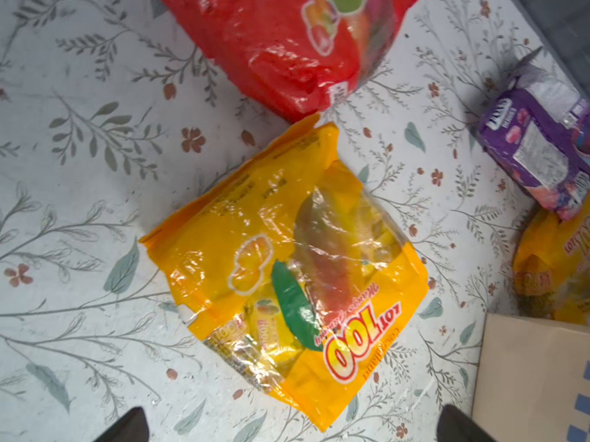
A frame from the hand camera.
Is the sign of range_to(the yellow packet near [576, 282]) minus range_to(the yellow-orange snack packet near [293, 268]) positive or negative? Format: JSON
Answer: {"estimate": "positive"}
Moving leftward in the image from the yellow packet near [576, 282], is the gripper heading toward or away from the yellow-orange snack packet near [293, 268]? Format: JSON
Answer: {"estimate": "toward"}
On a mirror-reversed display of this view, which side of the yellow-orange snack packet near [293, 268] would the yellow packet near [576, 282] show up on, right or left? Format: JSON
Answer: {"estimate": "left"}
